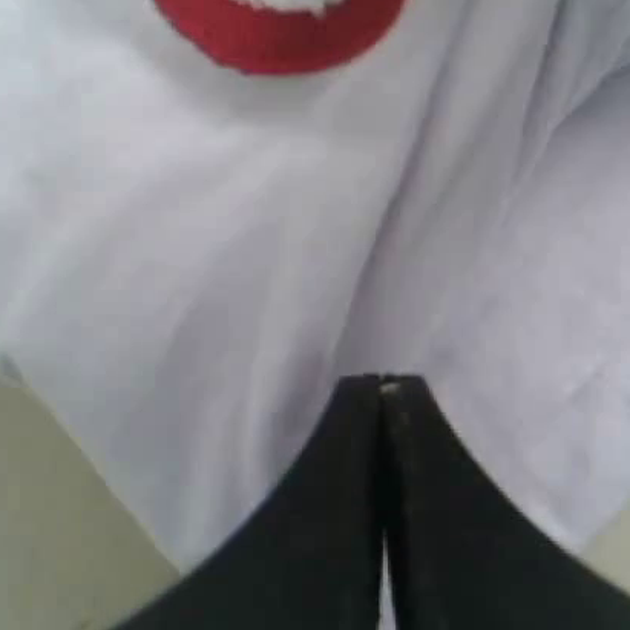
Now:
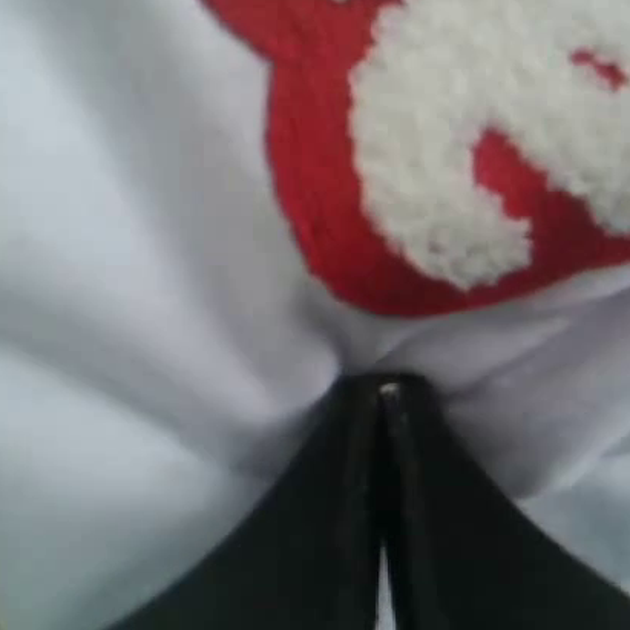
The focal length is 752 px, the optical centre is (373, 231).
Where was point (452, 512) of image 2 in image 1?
on the gripper
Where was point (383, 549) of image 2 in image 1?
on the gripper
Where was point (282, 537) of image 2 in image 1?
on the gripper
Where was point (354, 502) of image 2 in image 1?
on the gripper
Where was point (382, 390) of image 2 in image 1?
on the gripper
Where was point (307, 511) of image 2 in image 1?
on the gripper
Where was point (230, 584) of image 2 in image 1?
on the gripper
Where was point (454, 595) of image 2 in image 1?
on the gripper
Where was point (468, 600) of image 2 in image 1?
on the gripper
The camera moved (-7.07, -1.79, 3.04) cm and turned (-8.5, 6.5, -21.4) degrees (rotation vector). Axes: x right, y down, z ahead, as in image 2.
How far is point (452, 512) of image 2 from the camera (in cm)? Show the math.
Same point in image 1: it moves with the camera, so can't triangulate
Depth by eye: about 7.8 cm
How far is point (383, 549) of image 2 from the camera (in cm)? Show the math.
Same point in image 1: it moves with the camera, so can't triangulate
Depth by eye: about 10.6 cm
